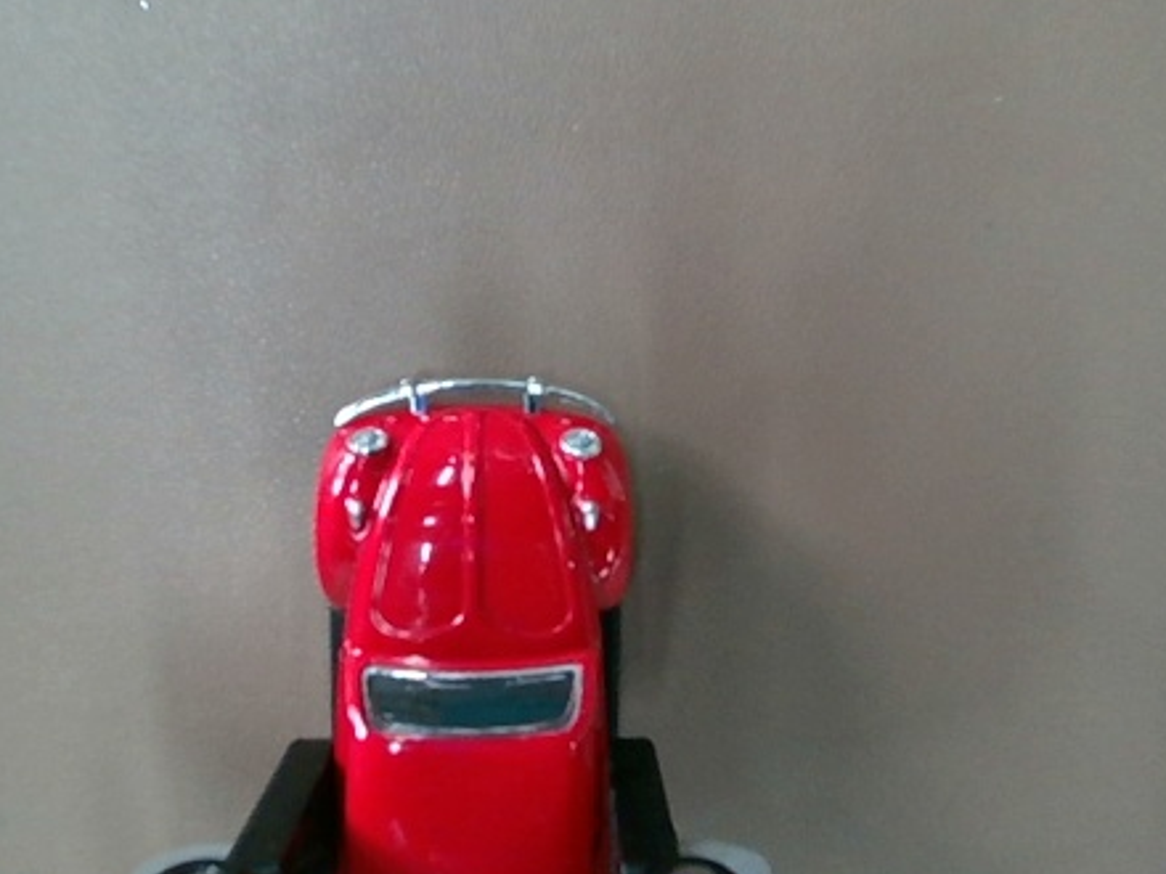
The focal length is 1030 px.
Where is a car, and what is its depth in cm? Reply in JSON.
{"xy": [475, 499], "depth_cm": 13.0}
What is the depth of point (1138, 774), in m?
0.17
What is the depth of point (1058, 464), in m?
0.17
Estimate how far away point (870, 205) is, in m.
0.16
